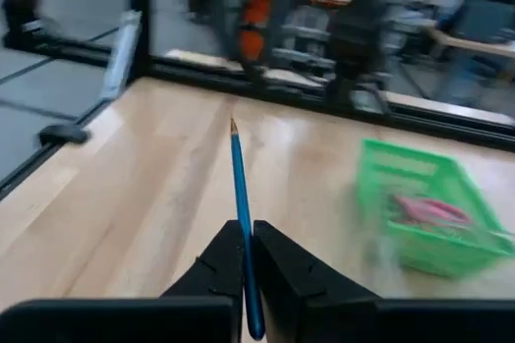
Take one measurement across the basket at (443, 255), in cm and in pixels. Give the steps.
Actual size: about 16.6 cm
Opposite edges: (377, 140), (468, 273)
Size in the image = sqrt((468 - 377)^2 + (273 - 140)^2) = 161 px
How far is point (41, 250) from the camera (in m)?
0.271
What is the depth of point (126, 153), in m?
0.397
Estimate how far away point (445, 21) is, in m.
1.882
